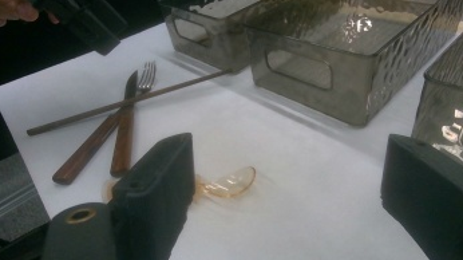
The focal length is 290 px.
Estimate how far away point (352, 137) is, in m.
0.273
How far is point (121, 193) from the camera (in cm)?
6.5
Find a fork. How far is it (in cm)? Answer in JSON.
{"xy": [123, 145], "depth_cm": 29.1}
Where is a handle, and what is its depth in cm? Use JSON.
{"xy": [70, 169], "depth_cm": 27.4}
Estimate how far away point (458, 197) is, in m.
0.068
